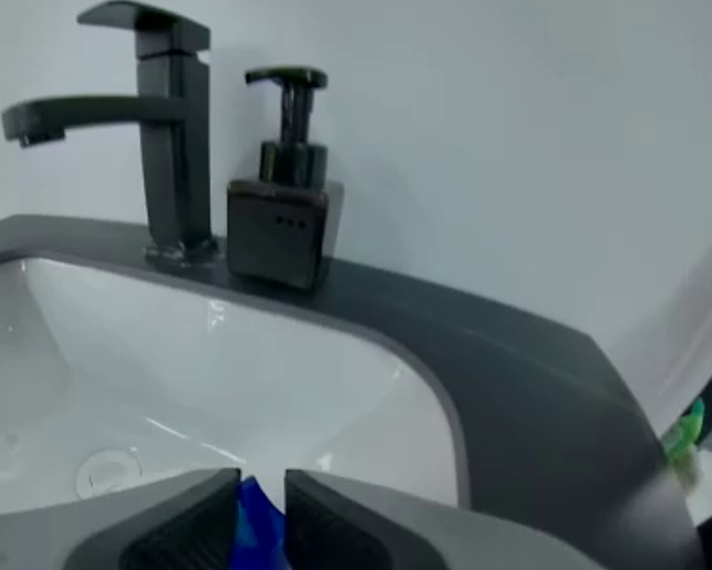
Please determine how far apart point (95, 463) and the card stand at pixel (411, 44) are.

I don't see any card stand in this image.

Give the pixel coordinates of a soap dispenser.

(281, 199)

Could you estimate how far the sink basin at pixel (226, 341) is from the camera?

around 18.5 cm

Estimate how far from the lens the faucet is.

around 14.1 cm

